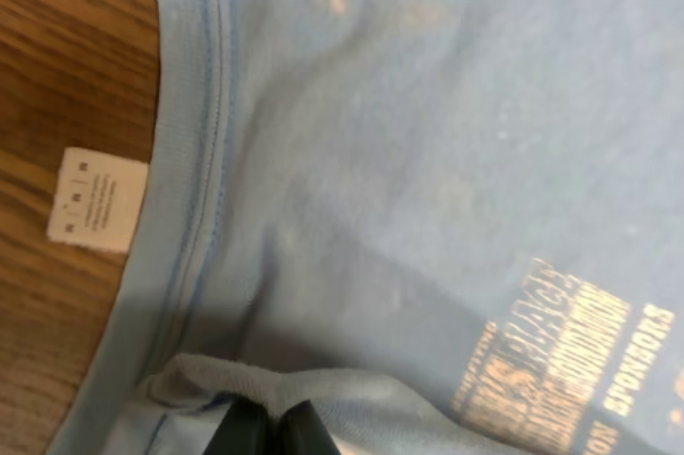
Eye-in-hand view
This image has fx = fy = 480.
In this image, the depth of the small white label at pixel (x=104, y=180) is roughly 13.3 cm.
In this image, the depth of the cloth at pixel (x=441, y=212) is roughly 15.6 cm.
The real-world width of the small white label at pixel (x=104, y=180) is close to 2.2 cm.
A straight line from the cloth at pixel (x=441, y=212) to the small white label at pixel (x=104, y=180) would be 10.6 cm long.
